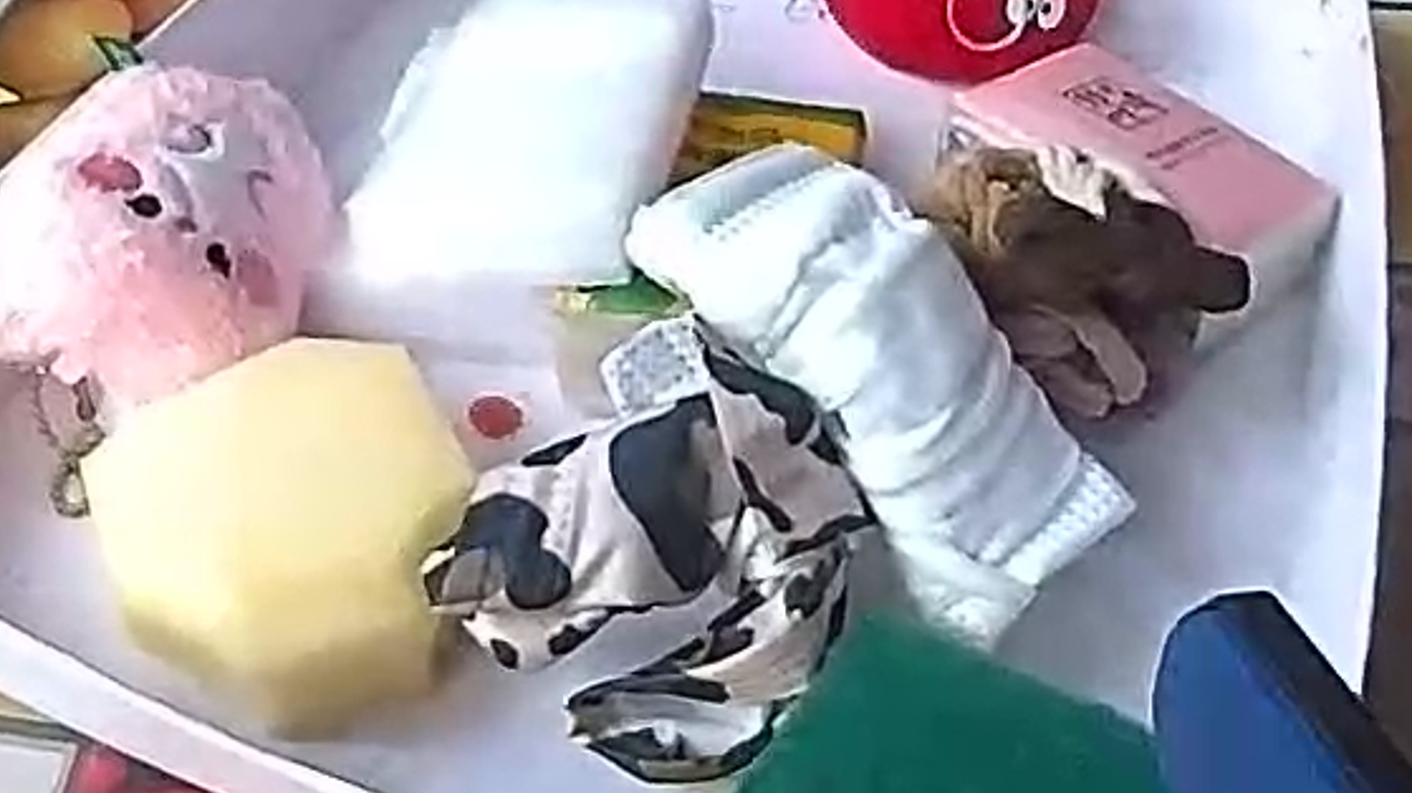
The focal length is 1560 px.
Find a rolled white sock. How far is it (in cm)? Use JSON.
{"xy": [900, 367], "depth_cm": 22.6}
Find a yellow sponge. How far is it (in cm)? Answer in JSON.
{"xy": [281, 531], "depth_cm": 24.0}
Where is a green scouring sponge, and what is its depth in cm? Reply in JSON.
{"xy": [951, 784], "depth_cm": 19.6}
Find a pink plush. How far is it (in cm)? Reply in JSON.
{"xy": [167, 228], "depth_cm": 27.9}
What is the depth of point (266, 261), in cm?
29.1
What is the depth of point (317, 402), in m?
0.27
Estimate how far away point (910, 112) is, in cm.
36.8
